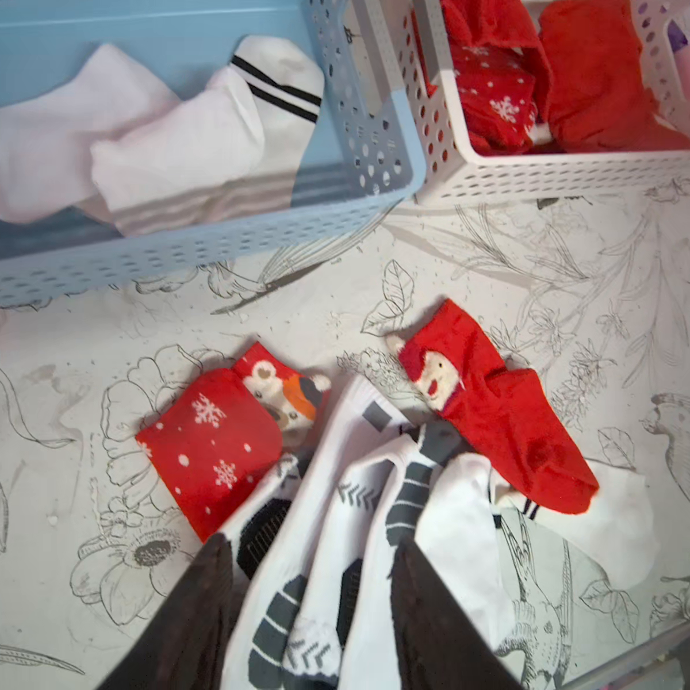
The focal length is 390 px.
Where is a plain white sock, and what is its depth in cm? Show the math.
Pixel: (23, 145)
Edge pixels: (46, 93), (95, 192)
Span in pixels = sqrt((95 - 46)**2 + (192 - 93)**2) = 110 px
Physical span ~ 7.5 cm
Distance from the camera = focal length * physical span / span in pixels = 390 * 7.5 / 110 = 26.6 cm
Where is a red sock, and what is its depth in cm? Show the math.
Pixel: (495, 403)
Edge pixels: (421, 330), (592, 496)
Span in pixels = sqrt((592 - 421)**2 + (496 - 330)**2) = 238 px
Physical span ~ 19.4 cm
Distance from the camera = focal length * physical span / span in pixels = 390 * 19.4 / 238 = 31.8 cm
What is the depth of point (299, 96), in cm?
30.9
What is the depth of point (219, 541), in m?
0.091
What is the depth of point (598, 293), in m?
0.377
